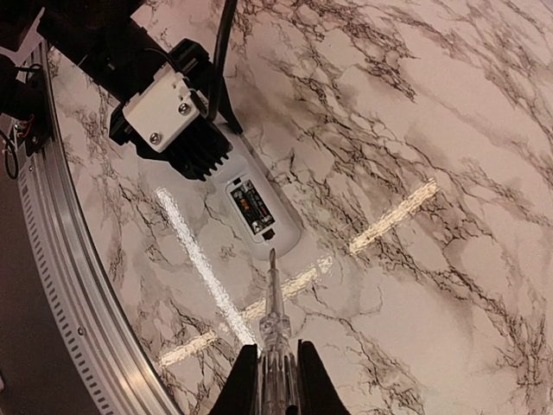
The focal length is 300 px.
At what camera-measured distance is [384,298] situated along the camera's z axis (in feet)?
0.782

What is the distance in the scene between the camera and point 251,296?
26.6 cm

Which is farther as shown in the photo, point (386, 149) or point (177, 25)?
point (177, 25)

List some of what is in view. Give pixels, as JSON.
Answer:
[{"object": "long thin grey stick", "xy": [274, 324]}]

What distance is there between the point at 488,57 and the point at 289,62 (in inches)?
9.20

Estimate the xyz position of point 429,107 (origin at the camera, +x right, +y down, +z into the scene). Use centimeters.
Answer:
(15.8, -9.7, 25.6)

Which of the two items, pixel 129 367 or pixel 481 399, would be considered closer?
pixel 481 399

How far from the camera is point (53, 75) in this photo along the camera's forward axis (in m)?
0.415

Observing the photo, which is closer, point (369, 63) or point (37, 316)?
point (369, 63)

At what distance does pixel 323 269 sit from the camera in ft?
0.838

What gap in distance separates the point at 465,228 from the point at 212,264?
24.1cm

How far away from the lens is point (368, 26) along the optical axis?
28.5cm

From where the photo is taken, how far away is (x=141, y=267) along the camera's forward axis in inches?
11.71

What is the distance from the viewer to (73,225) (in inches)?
13.12

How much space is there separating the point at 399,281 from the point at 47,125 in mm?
524

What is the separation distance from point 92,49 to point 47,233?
30.3 cm

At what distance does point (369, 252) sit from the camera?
0.248m

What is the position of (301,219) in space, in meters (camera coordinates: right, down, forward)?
(0.028, 0.012, 0.268)
